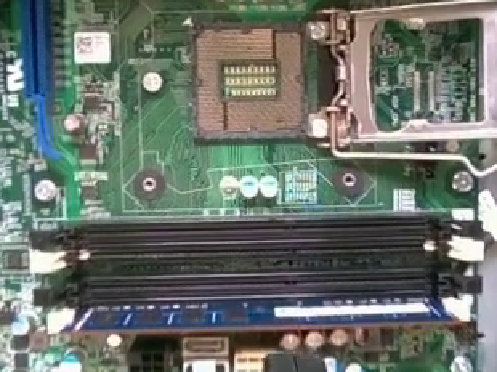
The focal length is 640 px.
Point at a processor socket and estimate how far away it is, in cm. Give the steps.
Location: (249, 82)
Edges: (247, 25), (251, 138)
Size in the image = sqrt((251 - 247)^2 + (138 - 25)^2) = 113 px
Actual size ≈ 4.1 cm
Distance = focal length * actual size / size in the image = 640 * 4.1 / 113 = 23.2 cm
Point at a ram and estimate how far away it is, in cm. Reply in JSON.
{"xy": [265, 313], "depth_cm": 22.3}
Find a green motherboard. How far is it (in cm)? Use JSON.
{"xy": [170, 108], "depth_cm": 23.7}
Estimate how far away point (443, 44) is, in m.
0.24
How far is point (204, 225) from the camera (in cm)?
23.5
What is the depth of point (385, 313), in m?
0.22
